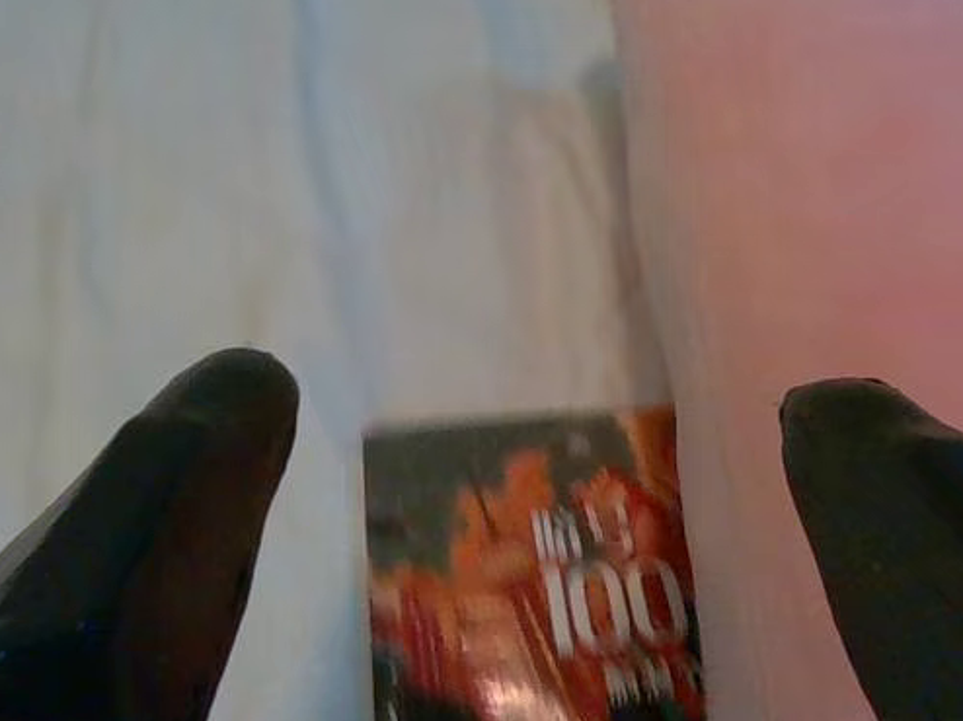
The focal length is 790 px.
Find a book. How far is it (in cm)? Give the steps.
Pixel: (525, 589)
Edge pixels: (371, 603), (692, 589)
Span in the image = sqrt((692 - 371)^2 + (603 - 589)^2) = 321 px
Actual span: about 9.7 cm
Distance = focal length * actual span / span in the image = 790 * 9.7 / 321 = 23.9 cm
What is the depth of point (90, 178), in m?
0.32
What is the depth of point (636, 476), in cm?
25.5
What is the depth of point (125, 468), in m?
0.07
